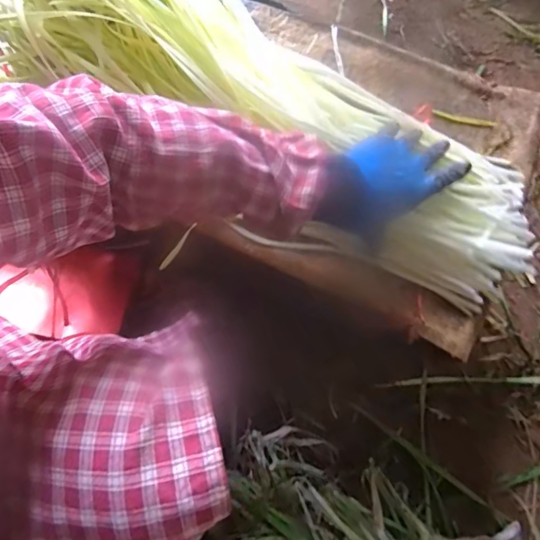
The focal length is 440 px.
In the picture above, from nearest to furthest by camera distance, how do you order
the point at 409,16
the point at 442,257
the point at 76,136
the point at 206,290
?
the point at 76,136, the point at 442,257, the point at 206,290, the point at 409,16

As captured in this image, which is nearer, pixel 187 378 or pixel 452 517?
pixel 187 378

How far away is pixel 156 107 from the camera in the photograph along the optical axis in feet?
1.02

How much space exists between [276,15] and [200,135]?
347 mm

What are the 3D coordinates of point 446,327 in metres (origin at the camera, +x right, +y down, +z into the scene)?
(0.181, 0.055, 0.524)

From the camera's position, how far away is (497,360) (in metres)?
0.85

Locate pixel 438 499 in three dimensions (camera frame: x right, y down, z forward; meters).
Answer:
(0.242, 0.338, 0.786)

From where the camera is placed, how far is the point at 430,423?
803 mm

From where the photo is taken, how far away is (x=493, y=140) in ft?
1.90

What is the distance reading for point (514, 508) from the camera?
2.680 ft

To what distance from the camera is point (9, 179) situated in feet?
0.72

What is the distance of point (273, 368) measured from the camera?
0.76 metres

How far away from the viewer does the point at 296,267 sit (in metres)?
0.51

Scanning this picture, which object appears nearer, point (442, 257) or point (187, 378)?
point (187, 378)

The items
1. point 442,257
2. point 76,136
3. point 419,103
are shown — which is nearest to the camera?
point 76,136

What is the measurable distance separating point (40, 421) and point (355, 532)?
53.5 centimetres

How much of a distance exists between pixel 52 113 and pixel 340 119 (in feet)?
1.13

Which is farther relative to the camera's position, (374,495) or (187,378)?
(374,495)

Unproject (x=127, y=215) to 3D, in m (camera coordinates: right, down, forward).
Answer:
(-0.111, -0.043, 0.322)

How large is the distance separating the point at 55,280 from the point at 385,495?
580 mm

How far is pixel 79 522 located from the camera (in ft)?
0.86

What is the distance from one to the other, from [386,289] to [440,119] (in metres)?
0.23

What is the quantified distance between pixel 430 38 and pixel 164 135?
2.829 ft
